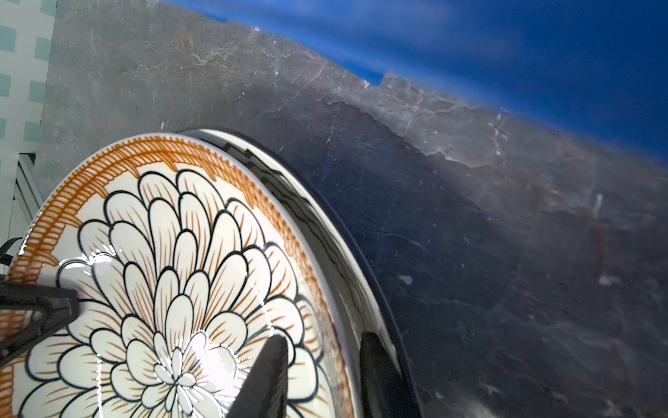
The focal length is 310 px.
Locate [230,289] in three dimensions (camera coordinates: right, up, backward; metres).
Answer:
(-0.049, -0.035, -0.146)

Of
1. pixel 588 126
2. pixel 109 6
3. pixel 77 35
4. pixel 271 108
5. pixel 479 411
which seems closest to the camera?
pixel 588 126

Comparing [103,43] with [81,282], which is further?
[103,43]

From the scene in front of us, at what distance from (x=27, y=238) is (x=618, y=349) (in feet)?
0.824

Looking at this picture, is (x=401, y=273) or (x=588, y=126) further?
(x=401, y=273)

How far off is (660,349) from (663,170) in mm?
43

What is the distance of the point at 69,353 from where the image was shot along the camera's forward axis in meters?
0.174

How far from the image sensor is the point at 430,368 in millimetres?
118

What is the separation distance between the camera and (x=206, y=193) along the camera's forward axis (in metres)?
0.143

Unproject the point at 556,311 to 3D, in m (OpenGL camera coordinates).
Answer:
(0.066, -0.028, -0.096)

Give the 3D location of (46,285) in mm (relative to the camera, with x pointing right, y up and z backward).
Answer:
(-163, -40, -171)

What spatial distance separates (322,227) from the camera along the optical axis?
93mm

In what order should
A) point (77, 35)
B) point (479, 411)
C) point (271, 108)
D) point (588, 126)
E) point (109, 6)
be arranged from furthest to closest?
1. point (77, 35)
2. point (109, 6)
3. point (271, 108)
4. point (479, 411)
5. point (588, 126)

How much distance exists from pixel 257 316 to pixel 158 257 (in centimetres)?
7.0

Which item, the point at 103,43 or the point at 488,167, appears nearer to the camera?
the point at 488,167

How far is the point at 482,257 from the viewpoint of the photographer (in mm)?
106

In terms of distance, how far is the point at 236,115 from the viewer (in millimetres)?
170

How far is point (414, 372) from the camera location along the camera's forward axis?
12.2cm

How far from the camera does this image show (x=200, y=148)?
121 millimetres

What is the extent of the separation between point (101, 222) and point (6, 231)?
0.528 meters

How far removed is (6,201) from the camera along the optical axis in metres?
0.468

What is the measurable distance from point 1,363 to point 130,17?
0.783ft

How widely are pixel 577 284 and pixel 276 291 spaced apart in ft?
0.340
